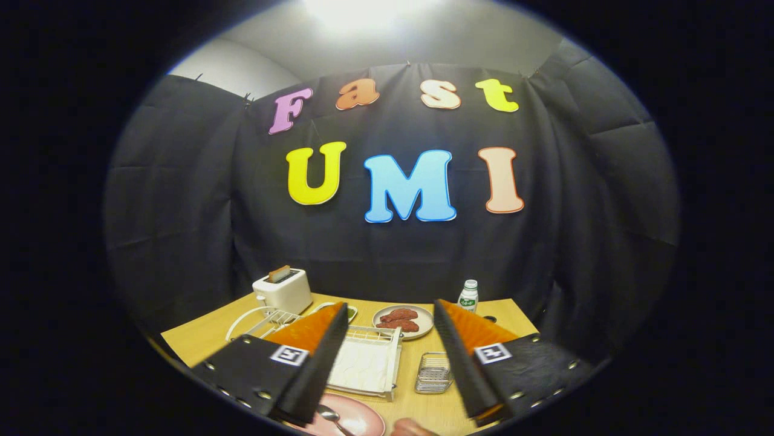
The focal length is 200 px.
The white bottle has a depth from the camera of 48 cm.
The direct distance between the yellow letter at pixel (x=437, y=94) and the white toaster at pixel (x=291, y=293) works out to 110 cm.
